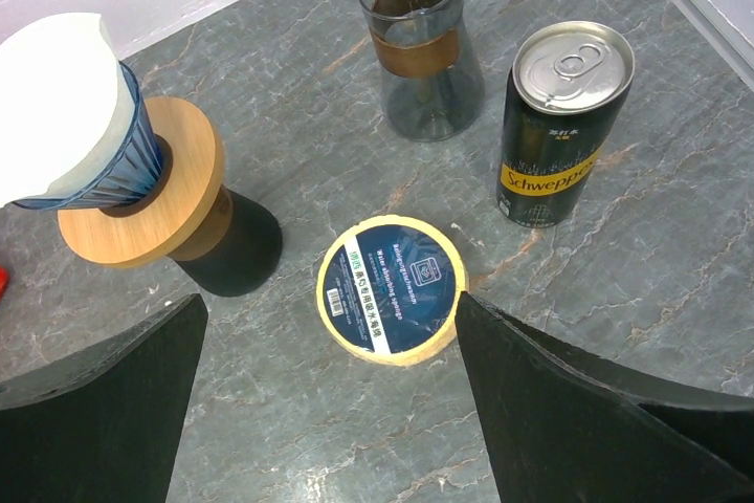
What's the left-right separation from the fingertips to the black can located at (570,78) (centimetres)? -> 11.5 centimeters right.
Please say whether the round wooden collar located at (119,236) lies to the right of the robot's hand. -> No.
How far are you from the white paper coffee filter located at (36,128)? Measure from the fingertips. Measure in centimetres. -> About 17.2 centimeters.
